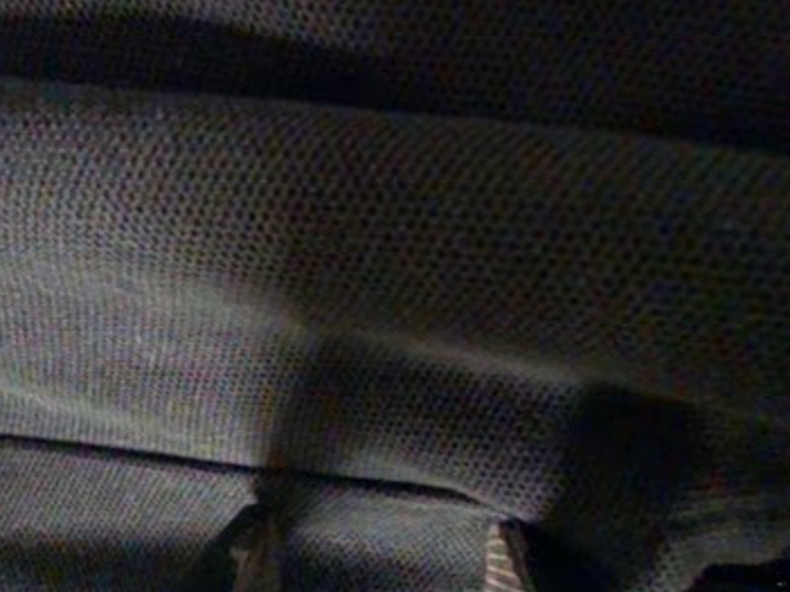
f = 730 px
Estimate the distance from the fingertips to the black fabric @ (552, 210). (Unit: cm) 5.6 centimetres
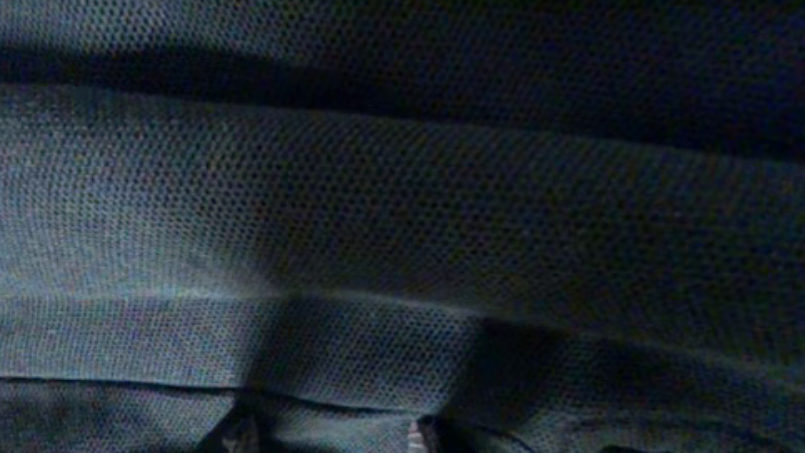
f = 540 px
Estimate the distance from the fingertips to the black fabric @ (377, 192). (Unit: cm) 5.3 centimetres
